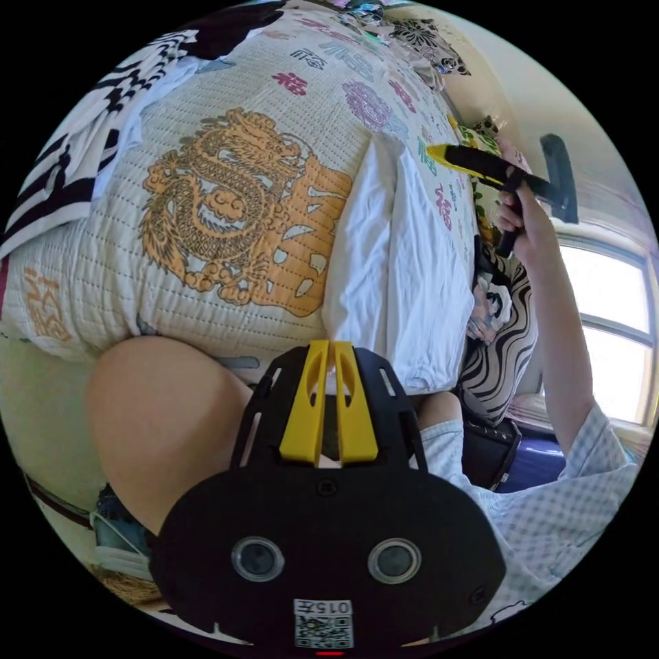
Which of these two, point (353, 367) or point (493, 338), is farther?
point (493, 338)

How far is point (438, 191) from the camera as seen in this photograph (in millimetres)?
346

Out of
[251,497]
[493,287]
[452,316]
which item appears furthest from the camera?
[493,287]

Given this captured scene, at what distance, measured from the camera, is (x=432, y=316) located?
0.36 metres

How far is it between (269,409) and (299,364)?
3.1 cm

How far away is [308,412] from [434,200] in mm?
479

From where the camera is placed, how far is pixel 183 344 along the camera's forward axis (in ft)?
0.39

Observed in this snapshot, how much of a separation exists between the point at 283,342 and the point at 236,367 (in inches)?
1.95

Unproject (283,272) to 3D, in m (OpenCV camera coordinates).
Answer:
(-0.044, -0.054, 0.156)

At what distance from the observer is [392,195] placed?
233 mm

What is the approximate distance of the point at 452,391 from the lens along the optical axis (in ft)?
2.42

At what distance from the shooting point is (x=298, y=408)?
7.6cm

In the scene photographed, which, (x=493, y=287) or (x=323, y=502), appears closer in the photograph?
(x=323, y=502)

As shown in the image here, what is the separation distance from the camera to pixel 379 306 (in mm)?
243

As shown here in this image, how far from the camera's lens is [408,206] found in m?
0.25

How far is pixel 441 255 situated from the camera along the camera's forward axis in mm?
351

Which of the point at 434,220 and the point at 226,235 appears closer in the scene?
the point at 226,235

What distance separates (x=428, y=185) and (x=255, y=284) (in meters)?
0.42

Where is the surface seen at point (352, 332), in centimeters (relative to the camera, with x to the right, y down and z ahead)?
(2.1, -0.4, 21.8)

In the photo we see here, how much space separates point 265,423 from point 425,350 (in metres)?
0.36

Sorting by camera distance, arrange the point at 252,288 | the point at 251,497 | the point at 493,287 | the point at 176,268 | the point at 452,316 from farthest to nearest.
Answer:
the point at 493,287
the point at 452,316
the point at 252,288
the point at 176,268
the point at 251,497

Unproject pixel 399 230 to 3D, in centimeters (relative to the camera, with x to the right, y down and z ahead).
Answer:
(9.3, -15.0, 24.2)

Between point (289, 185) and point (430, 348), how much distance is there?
0.38m
